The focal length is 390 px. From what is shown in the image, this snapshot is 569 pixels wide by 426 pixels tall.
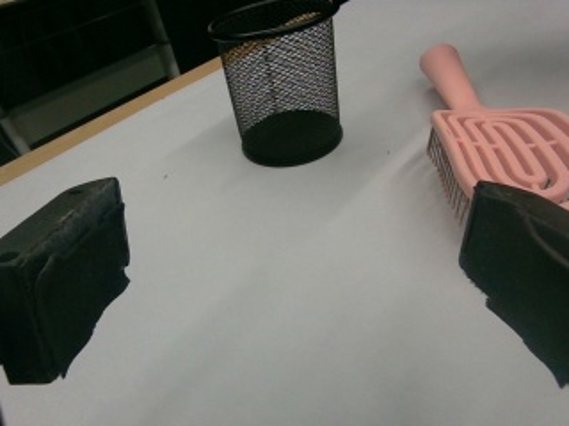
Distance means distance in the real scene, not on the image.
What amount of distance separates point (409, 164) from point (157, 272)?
18.5 cm

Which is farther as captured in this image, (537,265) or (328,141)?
(328,141)

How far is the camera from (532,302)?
0.08 metres

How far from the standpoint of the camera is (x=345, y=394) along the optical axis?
160 millimetres

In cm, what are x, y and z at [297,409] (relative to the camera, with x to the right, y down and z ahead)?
(0.5, 8.1, 15.8)

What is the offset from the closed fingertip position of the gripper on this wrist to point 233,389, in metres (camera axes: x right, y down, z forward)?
(-0.027, 0.076, 0.056)

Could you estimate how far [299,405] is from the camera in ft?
0.52

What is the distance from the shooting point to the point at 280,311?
196 millimetres

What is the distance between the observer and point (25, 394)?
0.18 metres

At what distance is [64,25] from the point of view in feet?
5.22

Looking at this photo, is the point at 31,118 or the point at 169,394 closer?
the point at 169,394

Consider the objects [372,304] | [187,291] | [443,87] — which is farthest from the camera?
[443,87]

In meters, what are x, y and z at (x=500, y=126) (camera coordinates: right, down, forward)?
(0.120, -0.048, 0.219)

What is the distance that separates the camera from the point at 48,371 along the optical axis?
0.230 feet

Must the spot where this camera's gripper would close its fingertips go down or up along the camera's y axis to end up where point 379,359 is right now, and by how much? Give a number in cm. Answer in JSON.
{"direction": "down", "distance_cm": 6.2}

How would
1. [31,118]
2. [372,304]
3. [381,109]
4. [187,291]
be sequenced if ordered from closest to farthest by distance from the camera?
[372,304]
[187,291]
[381,109]
[31,118]

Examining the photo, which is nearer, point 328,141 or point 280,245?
point 280,245

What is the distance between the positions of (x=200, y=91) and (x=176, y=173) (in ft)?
0.58

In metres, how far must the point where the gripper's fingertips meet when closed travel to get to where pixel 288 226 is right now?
0.13

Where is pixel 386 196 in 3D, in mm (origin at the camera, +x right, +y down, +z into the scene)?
(65, -11, 252)

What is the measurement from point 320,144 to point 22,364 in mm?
251

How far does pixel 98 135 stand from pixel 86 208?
36.5 cm

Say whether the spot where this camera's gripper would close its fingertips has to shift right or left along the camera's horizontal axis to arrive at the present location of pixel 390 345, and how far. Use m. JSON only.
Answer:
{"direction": "right", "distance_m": 0.042}

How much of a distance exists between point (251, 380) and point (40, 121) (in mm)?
1769

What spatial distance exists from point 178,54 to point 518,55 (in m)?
1.90

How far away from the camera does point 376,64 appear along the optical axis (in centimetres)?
42.2

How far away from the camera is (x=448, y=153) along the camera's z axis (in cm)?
21.5
